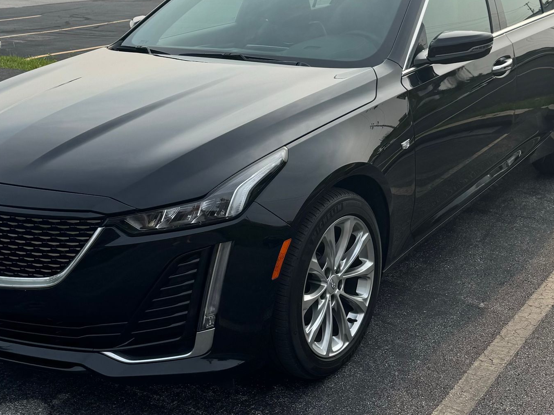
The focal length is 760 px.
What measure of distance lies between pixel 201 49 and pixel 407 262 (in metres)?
1.70

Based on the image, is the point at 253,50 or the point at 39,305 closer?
the point at 39,305

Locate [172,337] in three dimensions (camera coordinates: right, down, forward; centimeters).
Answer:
(-37, 46, 273)

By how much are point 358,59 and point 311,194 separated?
107cm

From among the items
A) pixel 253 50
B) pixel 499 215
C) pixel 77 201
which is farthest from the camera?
pixel 499 215

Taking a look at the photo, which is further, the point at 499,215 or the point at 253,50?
the point at 499,215

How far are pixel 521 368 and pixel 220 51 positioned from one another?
218 cm

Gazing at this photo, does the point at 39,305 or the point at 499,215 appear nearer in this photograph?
the point at 39,305

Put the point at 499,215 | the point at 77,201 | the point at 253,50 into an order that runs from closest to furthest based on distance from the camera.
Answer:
the point at 77,201
the point at 253,50
the point at 499,215

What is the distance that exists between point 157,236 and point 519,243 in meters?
2.84

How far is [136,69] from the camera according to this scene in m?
3.89

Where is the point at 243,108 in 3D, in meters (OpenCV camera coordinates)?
(-0.14, -0.41, 3.15)

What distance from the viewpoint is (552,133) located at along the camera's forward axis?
5.44 meters

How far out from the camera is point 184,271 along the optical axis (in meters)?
2.67

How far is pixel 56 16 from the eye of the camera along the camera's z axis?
60.4 feet

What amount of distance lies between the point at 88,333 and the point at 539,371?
1.91 metres

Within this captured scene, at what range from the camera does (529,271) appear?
4.34m

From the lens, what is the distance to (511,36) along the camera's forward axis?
464 cm

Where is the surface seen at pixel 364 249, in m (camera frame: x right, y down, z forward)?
(0.39, 0.19, 3.38)

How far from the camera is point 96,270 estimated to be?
2.62 meters

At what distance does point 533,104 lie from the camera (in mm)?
4951

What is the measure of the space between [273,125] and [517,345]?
1.57 metres

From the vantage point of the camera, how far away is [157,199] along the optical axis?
2635mm
